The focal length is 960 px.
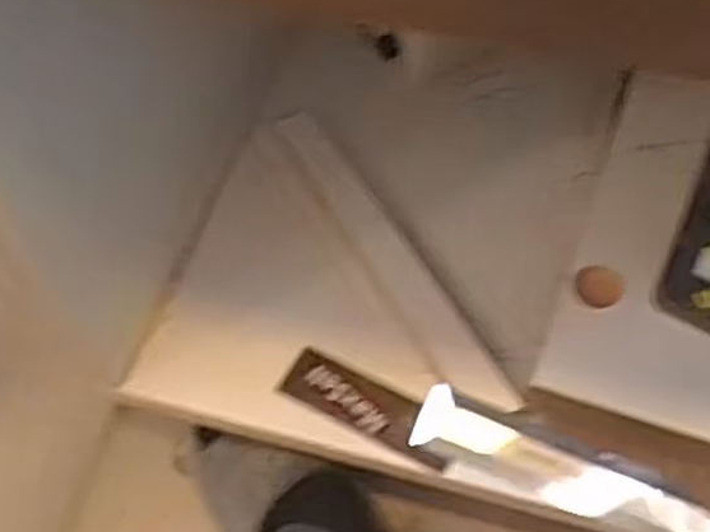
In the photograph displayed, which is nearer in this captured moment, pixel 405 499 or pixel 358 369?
pixel 358 369

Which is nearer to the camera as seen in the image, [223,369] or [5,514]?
[223,369]

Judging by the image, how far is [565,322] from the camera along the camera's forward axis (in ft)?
2.161

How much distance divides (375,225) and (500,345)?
0.137 meters

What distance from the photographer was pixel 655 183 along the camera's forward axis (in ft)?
2.274

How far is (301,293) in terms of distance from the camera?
0.728 meters

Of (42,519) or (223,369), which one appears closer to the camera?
(223,369)

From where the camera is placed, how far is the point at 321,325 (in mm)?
713

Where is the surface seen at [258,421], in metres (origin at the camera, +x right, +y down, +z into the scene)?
(-0.067, 0.109, 0.676)

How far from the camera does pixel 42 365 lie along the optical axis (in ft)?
2.722

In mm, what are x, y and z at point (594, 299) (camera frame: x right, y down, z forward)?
(165, 23, 660)

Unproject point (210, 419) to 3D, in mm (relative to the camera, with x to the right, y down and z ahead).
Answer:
(-101, 108, 686)

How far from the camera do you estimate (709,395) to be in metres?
0.640

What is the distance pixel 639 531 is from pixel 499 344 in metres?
0.326

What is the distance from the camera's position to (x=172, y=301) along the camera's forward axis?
0.744 meters

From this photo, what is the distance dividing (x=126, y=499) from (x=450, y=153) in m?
0.388

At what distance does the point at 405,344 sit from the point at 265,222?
0.517 feet

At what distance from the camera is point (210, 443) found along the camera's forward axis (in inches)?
30.10

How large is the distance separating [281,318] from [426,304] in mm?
111

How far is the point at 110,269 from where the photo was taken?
31.72 inches

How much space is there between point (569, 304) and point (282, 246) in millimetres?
226
